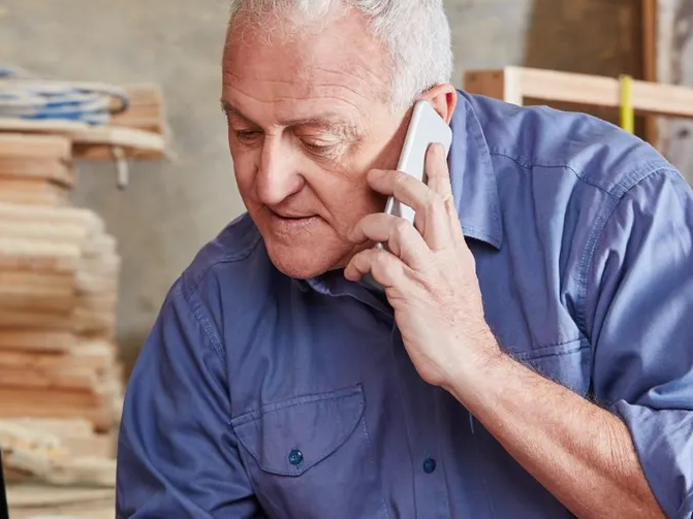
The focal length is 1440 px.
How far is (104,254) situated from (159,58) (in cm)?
68

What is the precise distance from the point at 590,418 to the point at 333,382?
0.37 metres

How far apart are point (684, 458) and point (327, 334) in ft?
1.64

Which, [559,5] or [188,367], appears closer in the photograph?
[188,367]

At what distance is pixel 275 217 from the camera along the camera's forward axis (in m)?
1.70

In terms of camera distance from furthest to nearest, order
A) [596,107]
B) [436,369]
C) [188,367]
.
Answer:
[596,107], [188,367], [436,369]

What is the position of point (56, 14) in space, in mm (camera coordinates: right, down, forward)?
(-955, -806, 4704)

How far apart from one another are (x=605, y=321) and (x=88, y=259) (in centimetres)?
311

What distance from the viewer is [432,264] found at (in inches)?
61.6

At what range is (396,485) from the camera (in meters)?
1.71

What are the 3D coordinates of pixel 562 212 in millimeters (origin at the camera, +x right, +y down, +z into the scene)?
(250, -55, 1701)

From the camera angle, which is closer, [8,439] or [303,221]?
[303,221]

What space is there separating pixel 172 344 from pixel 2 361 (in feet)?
9.18

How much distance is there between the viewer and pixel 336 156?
5.49 feet

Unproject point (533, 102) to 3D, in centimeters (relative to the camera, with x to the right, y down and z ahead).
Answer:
(50, -42, 392)

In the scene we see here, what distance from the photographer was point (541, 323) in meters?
1.68

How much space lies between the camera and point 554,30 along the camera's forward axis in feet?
15.7

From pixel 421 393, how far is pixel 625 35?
3.29m

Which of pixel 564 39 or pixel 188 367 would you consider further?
pixel 564 39

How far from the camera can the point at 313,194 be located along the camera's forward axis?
5.55ft

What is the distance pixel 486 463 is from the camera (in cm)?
169

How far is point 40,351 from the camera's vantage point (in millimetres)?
4524

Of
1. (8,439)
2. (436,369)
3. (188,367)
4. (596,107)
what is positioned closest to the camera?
(436,369)
